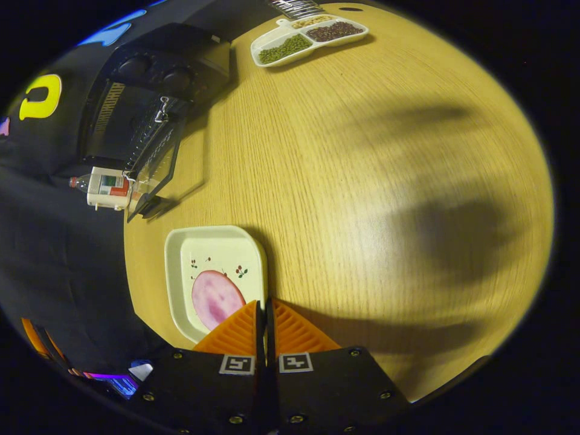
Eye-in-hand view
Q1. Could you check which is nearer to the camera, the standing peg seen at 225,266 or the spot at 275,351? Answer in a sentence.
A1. I can't find the standing peg in this picture.

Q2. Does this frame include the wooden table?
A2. yes

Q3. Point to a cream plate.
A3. 212,254

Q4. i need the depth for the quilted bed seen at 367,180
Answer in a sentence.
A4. I can't answer that: there isn't a quilted bed in the photo.

